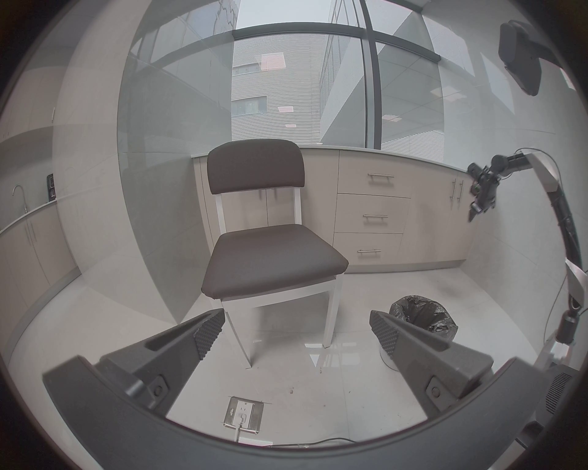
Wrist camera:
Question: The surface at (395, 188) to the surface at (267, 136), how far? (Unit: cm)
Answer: 106cm

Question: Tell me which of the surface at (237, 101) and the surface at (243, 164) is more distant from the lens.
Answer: the surface at (237, 101)

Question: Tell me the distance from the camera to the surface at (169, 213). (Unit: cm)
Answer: 62cm

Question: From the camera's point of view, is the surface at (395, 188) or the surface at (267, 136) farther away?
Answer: the surface at (267, 136)

